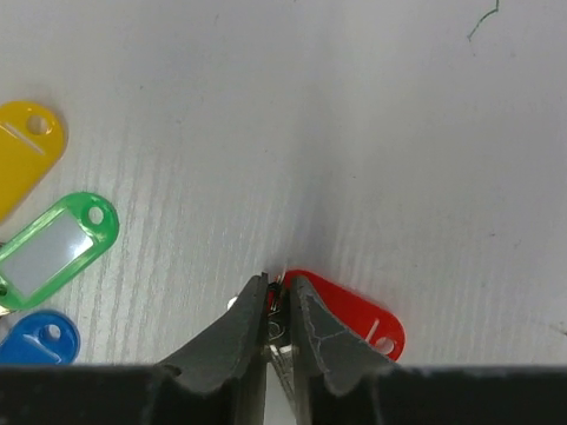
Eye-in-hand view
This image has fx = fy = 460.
The z-distance from the camera to the surface at <158, 394> is 3.6 cm.
The z-distance from the camera to the surface at <191, 258> is 15.3 cm.
The z-distance from the camera to the surface at <165, 112> is 15.0 cm.
The z-distance from the camera to the surface at <377, 145> is 15.3 cm.
The z-distance from the camera to the surface at <197, 179> is 15.2 cm.
The z-distance from the camera to the surface at <258, 343> is 9.8 cm.
Looking through the camera, the surface at <547, 45> is about 15.3 cm away.
